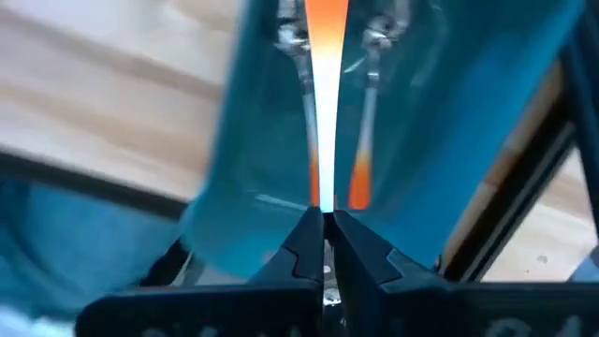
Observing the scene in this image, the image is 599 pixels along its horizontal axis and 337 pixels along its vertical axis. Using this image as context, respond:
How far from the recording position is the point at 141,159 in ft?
0.759

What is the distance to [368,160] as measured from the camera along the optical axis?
9.13 inches

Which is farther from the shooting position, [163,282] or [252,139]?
[163,282]

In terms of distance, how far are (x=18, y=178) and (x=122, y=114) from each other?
0.329 feet

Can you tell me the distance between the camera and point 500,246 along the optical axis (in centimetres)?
26.8

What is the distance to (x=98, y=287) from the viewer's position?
28.2cm

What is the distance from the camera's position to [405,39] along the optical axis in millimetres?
202

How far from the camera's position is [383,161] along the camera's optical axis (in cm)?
23.4

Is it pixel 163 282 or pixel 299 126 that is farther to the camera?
pixel 163 282

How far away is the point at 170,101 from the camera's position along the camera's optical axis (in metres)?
0.216

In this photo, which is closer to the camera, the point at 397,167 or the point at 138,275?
the point at 397,167

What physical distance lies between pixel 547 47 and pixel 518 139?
0.369 feet

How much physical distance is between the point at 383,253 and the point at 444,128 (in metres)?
0.159

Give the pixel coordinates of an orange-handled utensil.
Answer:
(325, 104)

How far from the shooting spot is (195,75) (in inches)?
8.24

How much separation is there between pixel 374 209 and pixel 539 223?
0.494ft

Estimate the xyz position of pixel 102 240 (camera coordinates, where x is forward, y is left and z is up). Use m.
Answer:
(0.262, 0.176, -0.062)

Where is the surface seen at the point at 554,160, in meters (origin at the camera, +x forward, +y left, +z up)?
(0.239, -0.198, 0.007)
